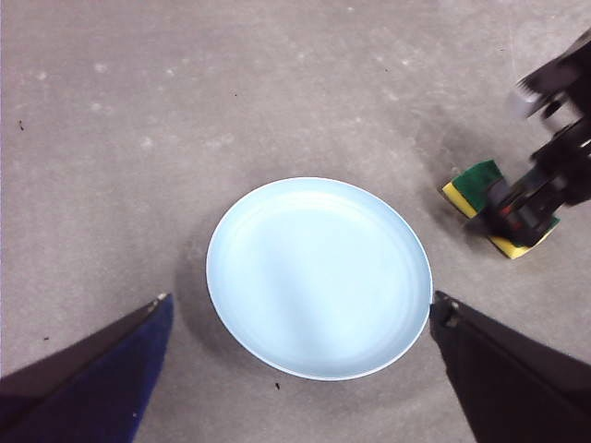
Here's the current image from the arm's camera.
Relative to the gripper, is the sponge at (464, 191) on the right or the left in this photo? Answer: right
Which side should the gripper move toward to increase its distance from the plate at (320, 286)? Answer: left
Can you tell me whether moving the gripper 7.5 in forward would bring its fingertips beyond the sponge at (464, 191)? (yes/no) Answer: no
